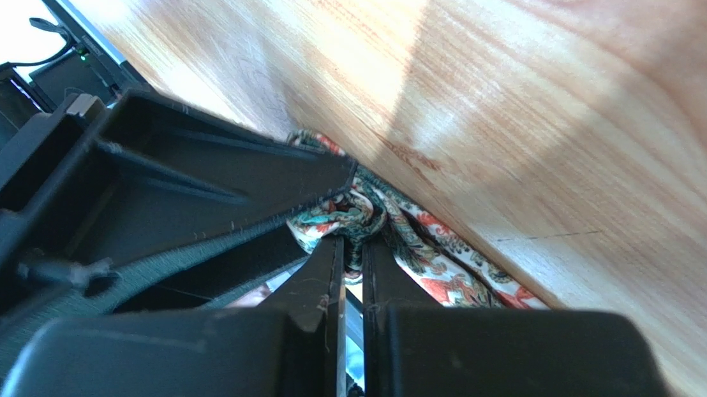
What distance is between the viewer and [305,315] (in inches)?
2.85

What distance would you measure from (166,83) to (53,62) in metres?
0.21

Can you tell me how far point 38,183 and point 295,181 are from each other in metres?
0.08

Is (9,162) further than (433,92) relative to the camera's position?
Yes

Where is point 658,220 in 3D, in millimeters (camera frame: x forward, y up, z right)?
(67, -4, 51)

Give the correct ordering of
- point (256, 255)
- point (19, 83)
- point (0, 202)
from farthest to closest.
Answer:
point (19, 83), point (256, 255), point (0, 202)

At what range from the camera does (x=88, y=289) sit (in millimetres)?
110

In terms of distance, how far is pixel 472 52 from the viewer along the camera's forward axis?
0.239ft

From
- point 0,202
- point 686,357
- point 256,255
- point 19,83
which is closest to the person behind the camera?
point 686,357

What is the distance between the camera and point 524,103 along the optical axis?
0.236 ft

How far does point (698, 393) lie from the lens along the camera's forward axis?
89 millimetres

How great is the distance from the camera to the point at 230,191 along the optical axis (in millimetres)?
127

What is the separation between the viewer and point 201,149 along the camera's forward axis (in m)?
0.14

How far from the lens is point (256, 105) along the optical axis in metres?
0.18

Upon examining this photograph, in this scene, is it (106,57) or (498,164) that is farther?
(106,57)

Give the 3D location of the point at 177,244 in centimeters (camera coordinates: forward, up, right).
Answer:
(11.7, -1.3, -4.9)

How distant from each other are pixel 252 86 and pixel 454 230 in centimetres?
10.3

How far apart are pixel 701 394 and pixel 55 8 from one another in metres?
0.58

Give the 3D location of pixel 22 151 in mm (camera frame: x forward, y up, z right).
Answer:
(126, 14, -102)

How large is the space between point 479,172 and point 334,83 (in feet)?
0.16

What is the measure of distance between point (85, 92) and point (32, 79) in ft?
0.15

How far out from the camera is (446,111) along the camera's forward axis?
0.09 m

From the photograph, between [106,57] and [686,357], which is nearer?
[686,357]
